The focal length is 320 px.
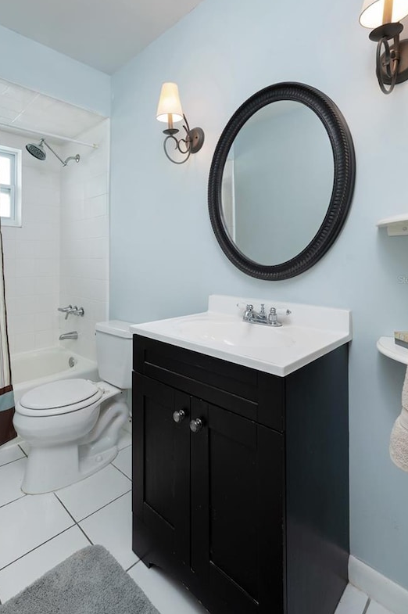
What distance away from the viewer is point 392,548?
3.85 feet

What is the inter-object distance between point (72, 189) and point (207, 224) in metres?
1.66

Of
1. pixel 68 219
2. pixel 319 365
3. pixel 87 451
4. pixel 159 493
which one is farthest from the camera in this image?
pixel 68 219

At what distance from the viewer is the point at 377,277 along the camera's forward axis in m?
1.10

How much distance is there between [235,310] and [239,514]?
0.77 meters

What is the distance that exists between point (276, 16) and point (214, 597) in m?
2.10

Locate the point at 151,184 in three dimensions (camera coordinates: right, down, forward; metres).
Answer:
(-0.32, -0.75, 1.87)

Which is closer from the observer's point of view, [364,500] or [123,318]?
[364,500]

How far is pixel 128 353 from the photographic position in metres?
1.92

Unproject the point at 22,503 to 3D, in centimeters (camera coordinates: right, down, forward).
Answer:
(-86, 92, 157)

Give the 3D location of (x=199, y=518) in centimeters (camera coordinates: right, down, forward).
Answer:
(-2, 64, 106)

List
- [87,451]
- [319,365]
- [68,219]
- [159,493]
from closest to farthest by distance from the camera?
[319,365]
[159,493]
[87,451]
[68,219]

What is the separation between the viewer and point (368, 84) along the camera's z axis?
3.44 ft

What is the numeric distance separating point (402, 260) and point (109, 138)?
6.63 ft

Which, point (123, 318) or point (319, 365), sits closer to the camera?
point (319, 365)

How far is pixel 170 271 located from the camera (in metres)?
1.80

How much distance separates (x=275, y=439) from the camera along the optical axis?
0.85m

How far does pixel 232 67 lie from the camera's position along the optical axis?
1405 millimetres

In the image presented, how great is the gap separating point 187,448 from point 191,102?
5.24ft

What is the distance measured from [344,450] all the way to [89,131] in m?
2.60

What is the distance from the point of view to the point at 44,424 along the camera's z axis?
5.22ft

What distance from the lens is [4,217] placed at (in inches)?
99.9

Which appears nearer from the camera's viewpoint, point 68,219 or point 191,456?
point 191,456
